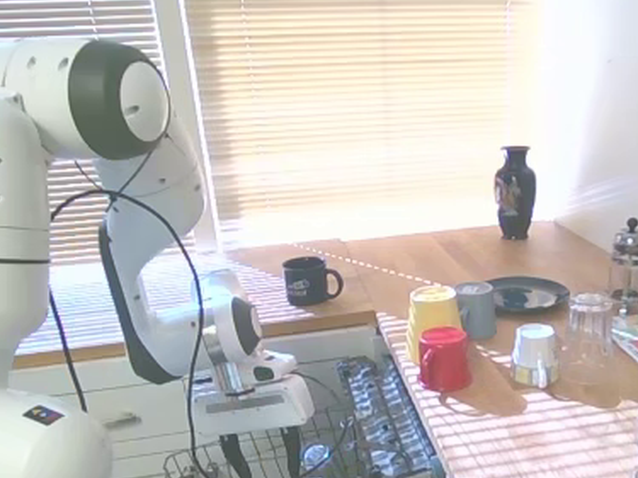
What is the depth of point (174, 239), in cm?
79.5
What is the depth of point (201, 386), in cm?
108.7
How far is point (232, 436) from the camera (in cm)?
108.8
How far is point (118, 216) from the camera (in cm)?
77.4
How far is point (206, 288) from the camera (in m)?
0.978
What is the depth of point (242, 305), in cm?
94.3
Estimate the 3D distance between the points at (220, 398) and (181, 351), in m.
0.174
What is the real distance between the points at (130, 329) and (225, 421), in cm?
25.3
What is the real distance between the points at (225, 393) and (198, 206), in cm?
36.3
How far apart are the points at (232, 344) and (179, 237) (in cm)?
18.5
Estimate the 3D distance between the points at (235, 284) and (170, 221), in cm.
24.9
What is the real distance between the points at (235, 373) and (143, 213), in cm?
33.0
